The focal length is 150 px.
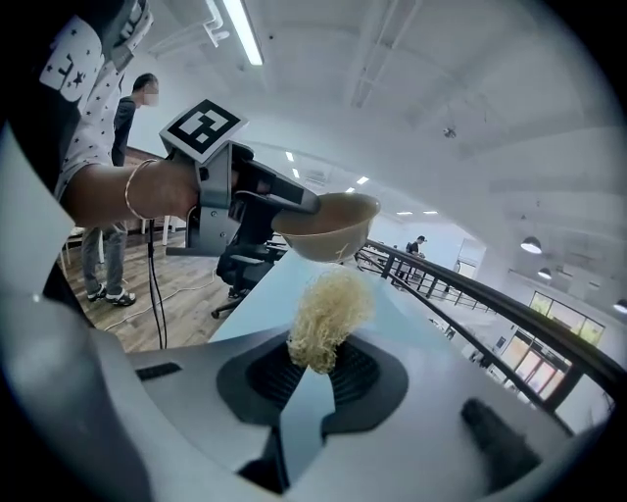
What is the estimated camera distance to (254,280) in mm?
1067

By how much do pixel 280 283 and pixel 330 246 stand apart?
486 millimetres

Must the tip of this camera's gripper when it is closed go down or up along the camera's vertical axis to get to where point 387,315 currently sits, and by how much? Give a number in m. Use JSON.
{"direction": "down", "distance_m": 0.214}

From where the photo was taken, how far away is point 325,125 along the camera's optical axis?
92.44 inches

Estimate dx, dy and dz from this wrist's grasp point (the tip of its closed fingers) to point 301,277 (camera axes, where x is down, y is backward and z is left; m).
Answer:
(0.068, -0.590, 0.064)

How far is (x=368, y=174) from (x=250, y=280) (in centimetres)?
283.6

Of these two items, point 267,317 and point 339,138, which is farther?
point 339,138

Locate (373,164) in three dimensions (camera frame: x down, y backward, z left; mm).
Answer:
(-1754, -2584, -1141)

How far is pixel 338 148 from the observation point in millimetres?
2502

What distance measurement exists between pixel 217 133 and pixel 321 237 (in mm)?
137

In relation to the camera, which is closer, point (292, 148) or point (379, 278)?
point (379, 278)

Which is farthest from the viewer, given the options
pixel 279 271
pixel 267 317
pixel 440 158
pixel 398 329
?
pixel 440 158

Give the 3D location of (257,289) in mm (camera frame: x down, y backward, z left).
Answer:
(127, -480, 202)

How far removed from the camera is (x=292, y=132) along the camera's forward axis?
240.6 cm

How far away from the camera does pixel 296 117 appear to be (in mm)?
2299

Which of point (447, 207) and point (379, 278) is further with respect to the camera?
point (447, 207)

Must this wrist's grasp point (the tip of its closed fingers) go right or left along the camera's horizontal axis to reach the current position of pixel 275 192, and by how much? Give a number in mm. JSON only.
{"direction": "left", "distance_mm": 37}

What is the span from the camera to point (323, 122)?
7.640ft

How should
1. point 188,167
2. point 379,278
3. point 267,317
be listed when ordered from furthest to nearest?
point 379,278 → point 267,317 → point 188,167

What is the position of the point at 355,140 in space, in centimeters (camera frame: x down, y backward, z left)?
(-218.0, -244.1, -75.7)

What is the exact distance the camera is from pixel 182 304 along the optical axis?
1.199 m

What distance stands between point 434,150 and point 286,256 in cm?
388.1

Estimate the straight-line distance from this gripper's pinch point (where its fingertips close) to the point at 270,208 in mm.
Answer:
133

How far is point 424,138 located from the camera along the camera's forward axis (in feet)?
7.545

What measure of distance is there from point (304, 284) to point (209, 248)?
0.528 m

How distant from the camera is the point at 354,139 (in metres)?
2.433

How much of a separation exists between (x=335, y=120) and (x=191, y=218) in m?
3.389
